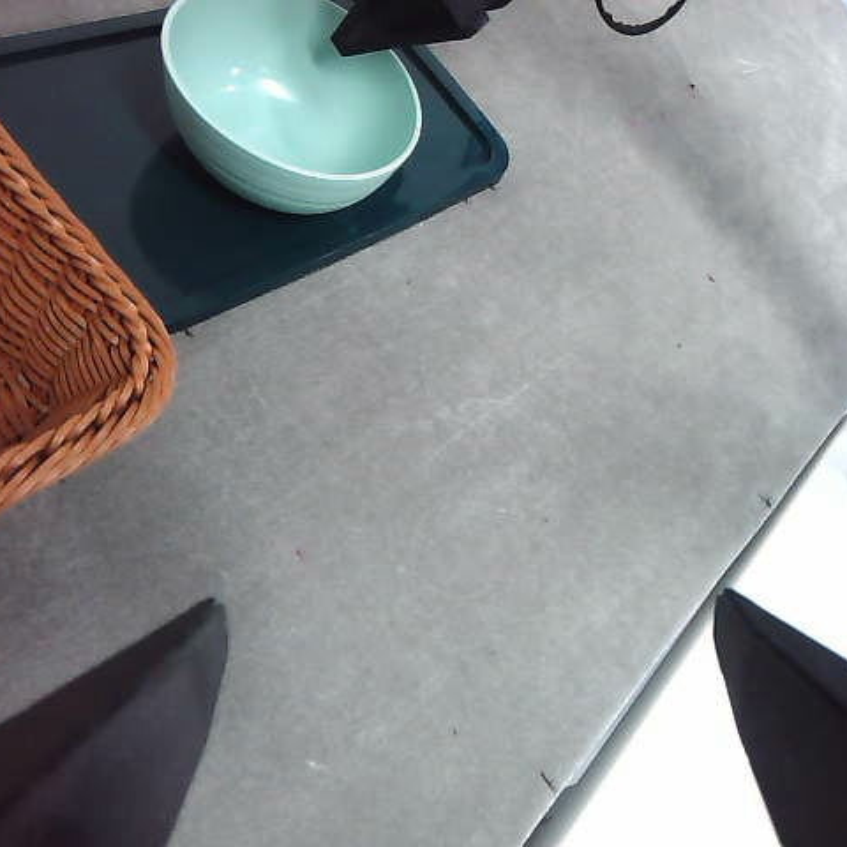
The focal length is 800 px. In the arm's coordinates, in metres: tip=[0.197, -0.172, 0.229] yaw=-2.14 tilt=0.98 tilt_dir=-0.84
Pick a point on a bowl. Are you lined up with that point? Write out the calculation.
Bowl: at (297, 124)
Spot straight below the gripper: (256, 804)
Offset right in the image ≈ -0.031 m (as if seen from straight overhead; perspective puts the point's pixel right of the landing spot)
Offset up in the image ≈ 0.327 m
Image right, in the arm's axes = (cos(yaw), sin(yaw)) = (cos(-2.14), sin(-2.14)) = (-0.539, -0.842)
Image up, in the arm's axes = (-sin(yaw), cos(yaw)) = (0.842, -0.539)
Move = offset right × image right + offset up × image up = -0.031 × (-0.539, -0.842) + 0.327 × (0.842, -0.539) = (0.292, -0.150) m
Goal = tip + move = (0.197, -0.172) + (0.292, -0.150) = (0.489, -0.322) m
Distance to move = √(0.292² + (-0.150)²) = 0.328 m
Lined up (within 0.02 m)? 0.328 ≥ 0.02, so no
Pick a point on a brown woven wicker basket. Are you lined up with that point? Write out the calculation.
Brown woven wicker basket: at (34, 360)
Spot straight below the gripper: (256, 804)
Offset right in the image ≈ -0.110 m
Offset up in the image ≈ 0.144 m
Image right, in the arm's axes = (cos(yaw), sin(yaw)) = (cos(-2.14), sin(-2.14)) = (-0.539, -0.842)
Image up, in the arm's axes = (-sin(yaw), cos(yaw)) = (0.842, -0.539)
Move = offset right × image right + offset up × image up = -0.110 × (-0.539, -0.842) + 0.144 × (0.842, -0.539) = (0.181, 0.015) m
Goal = tip + move = (0.197, -0.172) + (0.181, 0.015) = (0.378, -0.157) m
Distance to move = √(0.181² + 0.015²) = 0.182 m
Lined up (within 0.02 m)? 0.182 ≥ 0.02, so no
